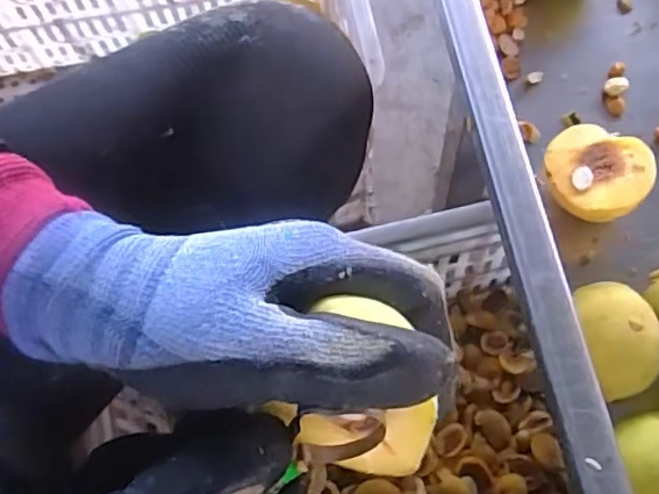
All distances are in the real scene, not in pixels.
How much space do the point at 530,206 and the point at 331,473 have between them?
35.8 cm

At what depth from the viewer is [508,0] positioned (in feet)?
1.459

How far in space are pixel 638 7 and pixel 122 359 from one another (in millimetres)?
411

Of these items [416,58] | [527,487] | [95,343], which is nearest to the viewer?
[95,343]

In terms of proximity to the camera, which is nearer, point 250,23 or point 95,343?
point 95,343

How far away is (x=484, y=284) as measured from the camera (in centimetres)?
67.0

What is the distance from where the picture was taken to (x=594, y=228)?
1.257 ft

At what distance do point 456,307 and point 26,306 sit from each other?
534mm

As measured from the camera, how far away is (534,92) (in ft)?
1.393

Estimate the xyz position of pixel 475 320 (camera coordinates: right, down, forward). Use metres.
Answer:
(0.153, 0.076, 0.688)

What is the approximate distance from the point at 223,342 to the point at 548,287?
0.593 ft

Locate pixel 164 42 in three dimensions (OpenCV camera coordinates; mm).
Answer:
(-90, -112, 380)

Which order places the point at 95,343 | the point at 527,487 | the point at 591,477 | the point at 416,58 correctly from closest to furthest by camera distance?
the point at 95,343
the point at 591,477
the point at 527,487
the point at 416,58

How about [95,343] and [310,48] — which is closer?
[95,343]

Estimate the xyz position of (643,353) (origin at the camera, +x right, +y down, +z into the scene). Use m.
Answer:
(0.161, 0.055, 0.332)

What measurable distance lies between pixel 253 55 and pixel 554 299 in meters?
0.200

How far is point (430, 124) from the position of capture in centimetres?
88.5

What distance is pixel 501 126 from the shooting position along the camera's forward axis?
35.6cm

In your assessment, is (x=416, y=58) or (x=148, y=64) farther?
(x=416, y=58)

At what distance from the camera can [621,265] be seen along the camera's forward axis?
0.373 meters

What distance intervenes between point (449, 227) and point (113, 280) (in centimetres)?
34.8

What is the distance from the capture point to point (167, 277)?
0.700 feet

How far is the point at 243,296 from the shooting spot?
0.205 m
